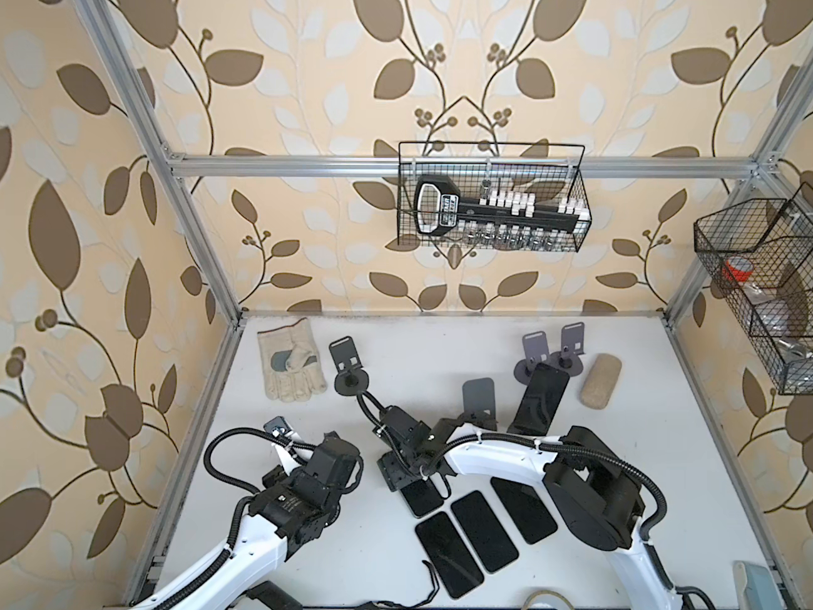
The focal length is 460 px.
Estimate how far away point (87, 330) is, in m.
0.750
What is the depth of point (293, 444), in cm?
69.6
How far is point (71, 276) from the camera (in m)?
0.720
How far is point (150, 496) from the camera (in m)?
0.905
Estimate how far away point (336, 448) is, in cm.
63.8
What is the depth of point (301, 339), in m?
1.167
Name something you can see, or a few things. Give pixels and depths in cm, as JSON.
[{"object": "phone with purple case", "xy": [449, 556], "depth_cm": 104.8}, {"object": "dark grey back stand", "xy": [352, 379], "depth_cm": 109.7}, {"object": "phone with green case", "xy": [473, 512], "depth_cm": 88.9}, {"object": "beige work glove", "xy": [289, 355], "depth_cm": 112.7}]
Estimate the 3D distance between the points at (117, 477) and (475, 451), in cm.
64.9
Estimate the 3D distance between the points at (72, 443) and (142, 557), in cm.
30.3
